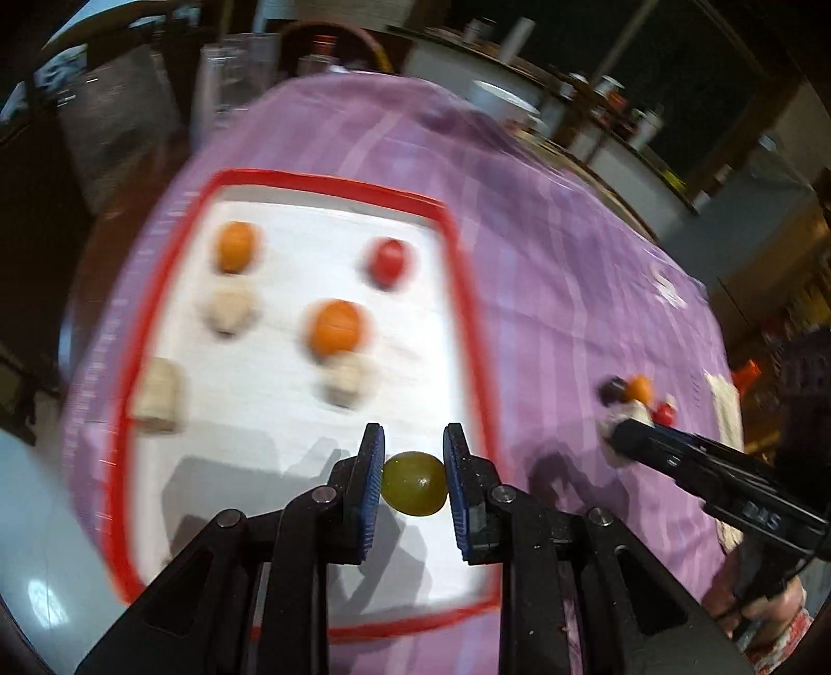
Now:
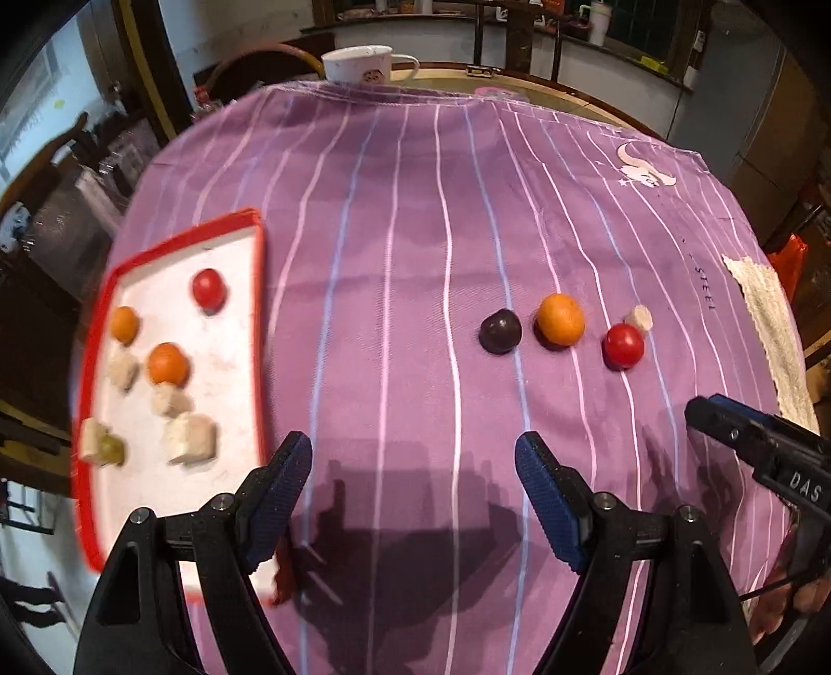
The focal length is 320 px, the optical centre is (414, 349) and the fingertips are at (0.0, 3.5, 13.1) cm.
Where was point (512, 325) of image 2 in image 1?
[621, 388]
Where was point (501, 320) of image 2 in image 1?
[613, 381]
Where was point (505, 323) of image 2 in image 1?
[616, 384]
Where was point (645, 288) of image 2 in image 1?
[668, 382]
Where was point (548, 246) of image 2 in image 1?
[624, 336]
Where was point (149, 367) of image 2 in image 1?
[321, 323]
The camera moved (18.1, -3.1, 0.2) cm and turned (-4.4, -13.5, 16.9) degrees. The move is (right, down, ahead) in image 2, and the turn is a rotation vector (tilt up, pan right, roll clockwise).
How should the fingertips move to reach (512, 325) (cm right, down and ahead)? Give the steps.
Same point in image 1: (621, 388)
Lens distortion: too large to triangulate
Estimated depth ≈ 19.5 cm
Right of the camera ≈ 6.2 cm
Down from the camera ≈ -1.5 cm
From the fingertips = (right, down, depth) - fingertips = (6.2, -1.5, 19.5) - (0.0, 3.5, 13.1) = (6.2, -5.0, 6.4) cm
Would the fingertips close on that exact spot? no
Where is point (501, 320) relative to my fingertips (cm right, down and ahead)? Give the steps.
Same point in image 1: (613, 381)
Lens distortion: too large to triangulate
Estimated depth ≈ 19.6 cm
Right of the camera ≈ 5.5 cm
Down from the camera ≈ -1.8 cm
From the fingertips = (right, down, depth) - fingertips = (5.5, -1.8, 19.6) - (0.0, 3.5, 13.1) = (5.5, -5.3, 6.5) cm
Would the fingertips close on that exact spot? no
